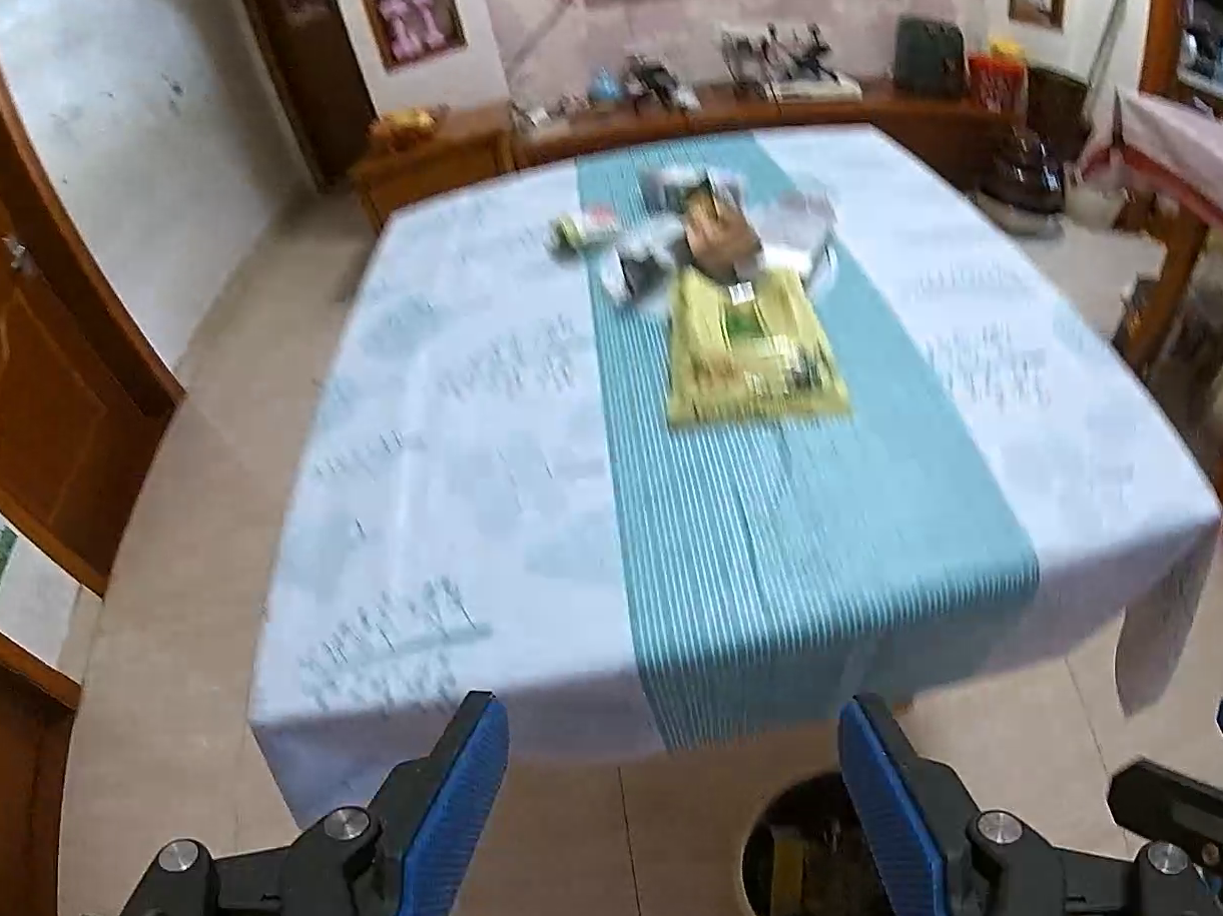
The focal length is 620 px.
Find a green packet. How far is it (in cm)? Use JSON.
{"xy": [748, 350], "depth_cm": 37.3}
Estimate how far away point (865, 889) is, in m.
0.662
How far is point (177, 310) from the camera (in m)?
1.731
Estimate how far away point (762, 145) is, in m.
0.624
